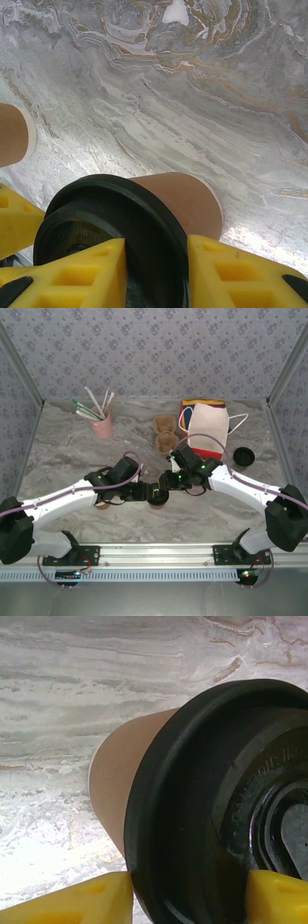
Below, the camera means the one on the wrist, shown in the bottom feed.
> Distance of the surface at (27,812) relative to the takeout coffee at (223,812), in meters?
Straight line: 0.111 m.
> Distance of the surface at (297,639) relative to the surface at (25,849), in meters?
Straight line: 0.208 m.
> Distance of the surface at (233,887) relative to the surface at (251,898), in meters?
Straight line: 0.005 m.
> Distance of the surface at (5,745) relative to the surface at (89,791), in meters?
Straight line: 0.044 m.
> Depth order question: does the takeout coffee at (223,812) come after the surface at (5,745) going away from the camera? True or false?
False
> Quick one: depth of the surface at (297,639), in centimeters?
Roughly 22.4 cm from the viewpoint.
